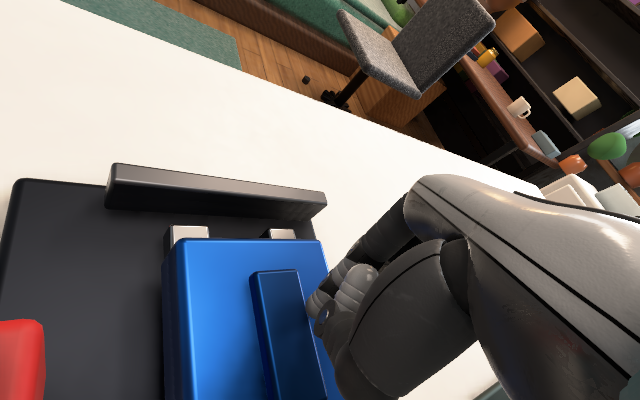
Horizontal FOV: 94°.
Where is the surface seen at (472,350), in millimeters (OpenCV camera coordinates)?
(199, 196, 393)

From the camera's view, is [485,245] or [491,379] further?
[491,379]

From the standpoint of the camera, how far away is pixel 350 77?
2563 millimetres

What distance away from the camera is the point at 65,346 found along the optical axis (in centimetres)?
15.6

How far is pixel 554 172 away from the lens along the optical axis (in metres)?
2.20

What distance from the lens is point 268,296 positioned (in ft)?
0.52

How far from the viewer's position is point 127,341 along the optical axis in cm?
17.2

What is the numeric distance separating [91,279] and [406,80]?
1833 millimetres

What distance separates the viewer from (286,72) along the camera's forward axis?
6.564 feet

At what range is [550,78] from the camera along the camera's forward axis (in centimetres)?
236.4

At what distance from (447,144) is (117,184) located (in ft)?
10.37

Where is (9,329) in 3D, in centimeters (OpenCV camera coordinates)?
(-6.6, 2.7, 6.4)

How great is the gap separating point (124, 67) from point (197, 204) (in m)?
0.18

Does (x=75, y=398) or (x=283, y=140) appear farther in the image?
(x=283, y=140)

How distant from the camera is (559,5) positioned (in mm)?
2362

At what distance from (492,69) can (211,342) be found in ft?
9.59

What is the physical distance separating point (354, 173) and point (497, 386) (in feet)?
1.06

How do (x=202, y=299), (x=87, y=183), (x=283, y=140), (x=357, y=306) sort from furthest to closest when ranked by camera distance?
(x=283, y=140) → (x=87, y=183) → (x=202, y=299) → (x=357, y=306)

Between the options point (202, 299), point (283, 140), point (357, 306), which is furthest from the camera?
point (283, 140)

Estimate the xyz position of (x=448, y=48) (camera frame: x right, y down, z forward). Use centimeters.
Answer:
(70.7, -83.4, 165.8)

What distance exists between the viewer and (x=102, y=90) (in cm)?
26.6

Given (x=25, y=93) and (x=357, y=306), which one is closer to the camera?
(x=357, y=306)

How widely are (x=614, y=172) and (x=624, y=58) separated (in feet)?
2.54
